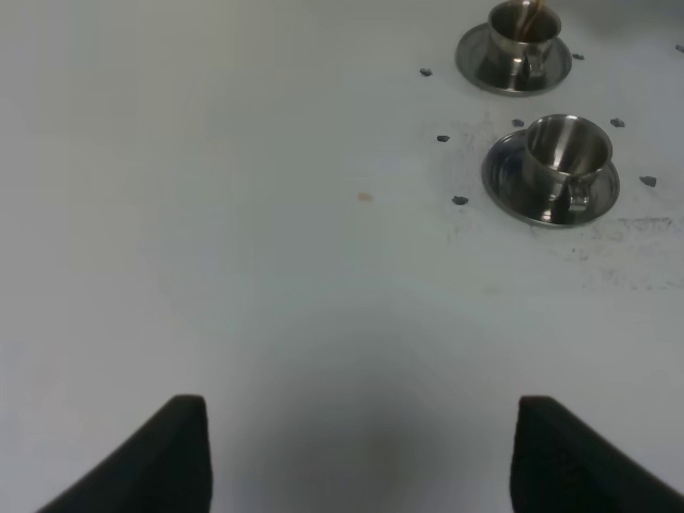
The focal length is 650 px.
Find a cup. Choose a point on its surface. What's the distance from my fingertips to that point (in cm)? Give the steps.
Where the fingertips would meet: at (365, 418), depth ≈ 12.4 cm
Cup: at (569, 150), depth ≈ 46.1 cm
Ahead = object depth - fingertip depth = 46.1 - 12.4 = 33.7 cm
Right of the fingertips ≈ 15.3 cm
Down from the fingertips ≈ -10.8 cm
Total distance = √(ahead² + right² + down²) = √(33.7² + 15.3² + (-10.8)²) = 38.6 cm
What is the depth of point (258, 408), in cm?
37.9
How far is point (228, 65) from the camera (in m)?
0.548
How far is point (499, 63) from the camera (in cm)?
52.7
